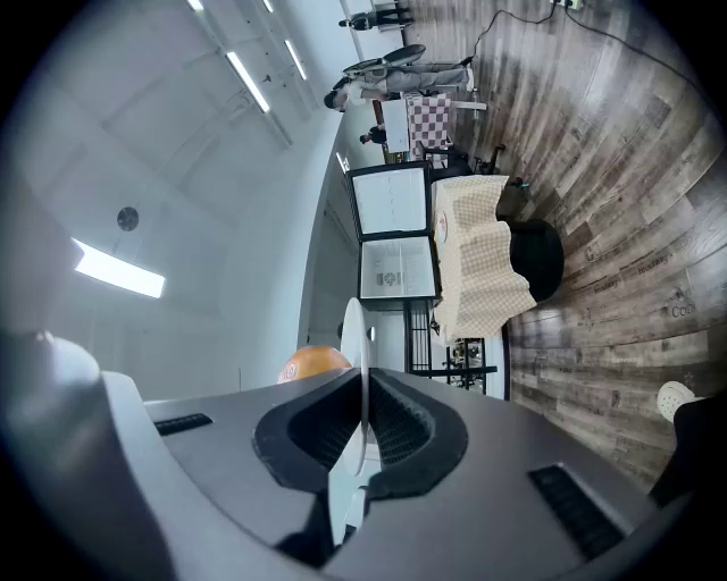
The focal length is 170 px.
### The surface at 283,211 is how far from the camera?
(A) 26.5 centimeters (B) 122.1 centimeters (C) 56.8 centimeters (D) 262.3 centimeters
D

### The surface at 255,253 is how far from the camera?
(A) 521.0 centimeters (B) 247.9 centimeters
B

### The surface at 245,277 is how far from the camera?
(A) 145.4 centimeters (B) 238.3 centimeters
B

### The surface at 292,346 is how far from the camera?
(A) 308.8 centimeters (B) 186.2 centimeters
B

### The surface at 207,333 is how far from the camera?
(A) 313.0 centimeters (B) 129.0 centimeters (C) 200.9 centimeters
C

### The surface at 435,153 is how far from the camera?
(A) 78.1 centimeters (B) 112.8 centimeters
B

